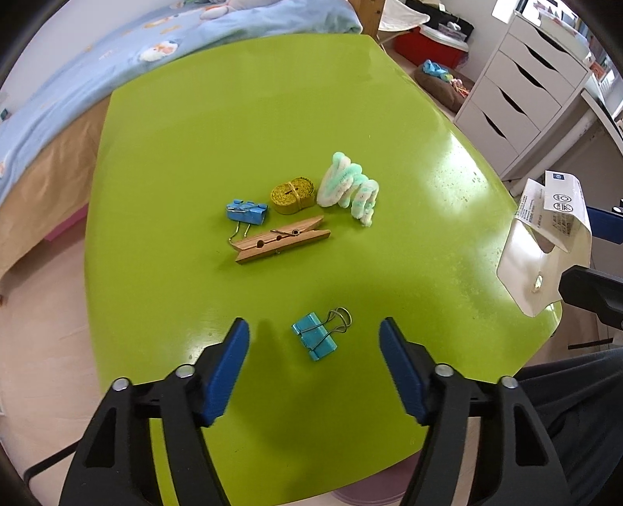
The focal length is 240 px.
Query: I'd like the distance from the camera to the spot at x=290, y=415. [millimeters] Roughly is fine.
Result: 118 millimetres
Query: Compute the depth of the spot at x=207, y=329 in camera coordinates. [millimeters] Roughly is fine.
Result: 133 millimetres
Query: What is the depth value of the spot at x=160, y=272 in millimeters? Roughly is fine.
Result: 143 millimetres
